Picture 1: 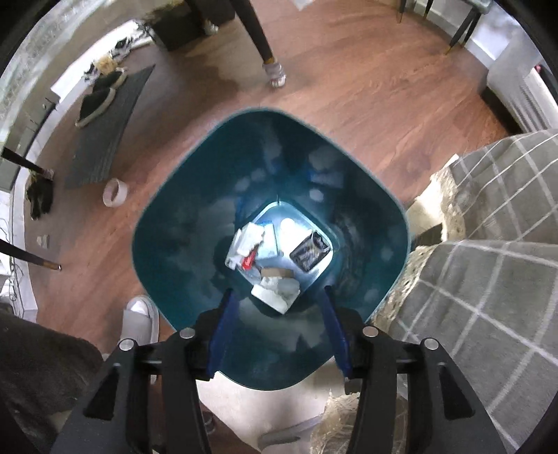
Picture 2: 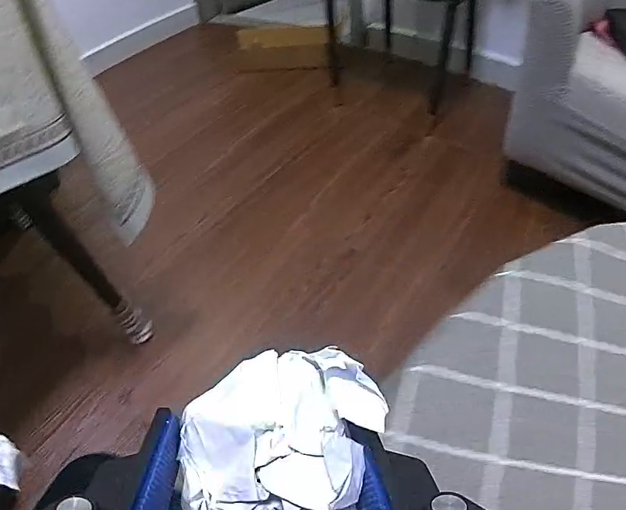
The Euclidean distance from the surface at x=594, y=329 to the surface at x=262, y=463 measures 180 millimetres.
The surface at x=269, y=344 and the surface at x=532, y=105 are 721 millimetres apart.
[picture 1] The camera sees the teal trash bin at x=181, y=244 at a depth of 275 millimetres.
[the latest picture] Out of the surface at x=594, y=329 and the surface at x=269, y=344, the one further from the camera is the surface at x=269, y=344.
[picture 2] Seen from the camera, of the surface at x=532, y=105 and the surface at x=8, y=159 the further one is the surface at x=532, y=105.
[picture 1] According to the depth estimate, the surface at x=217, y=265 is 389 millimetres from the camera.
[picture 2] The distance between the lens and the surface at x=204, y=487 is 95 millimetres.
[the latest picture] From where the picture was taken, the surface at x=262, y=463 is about 93 millimetres away.
